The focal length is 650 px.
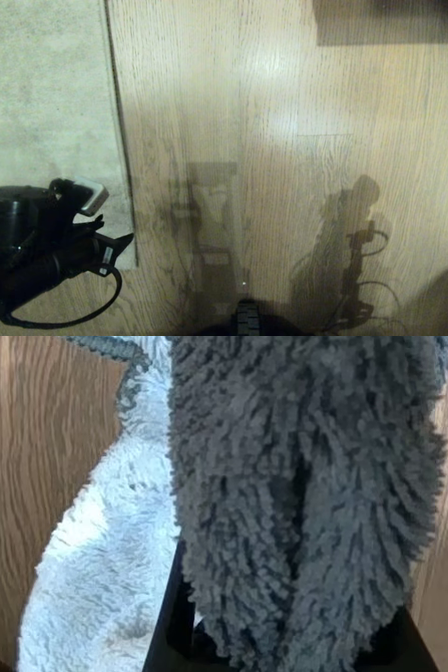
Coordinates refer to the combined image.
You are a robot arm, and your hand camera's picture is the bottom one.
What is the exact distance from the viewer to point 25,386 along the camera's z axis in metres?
0.406

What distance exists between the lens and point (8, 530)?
0.454m

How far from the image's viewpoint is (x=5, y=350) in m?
0.396

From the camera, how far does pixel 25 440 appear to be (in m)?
0.423

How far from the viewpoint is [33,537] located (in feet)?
1.492

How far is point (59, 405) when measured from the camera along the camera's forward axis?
40.9 cm
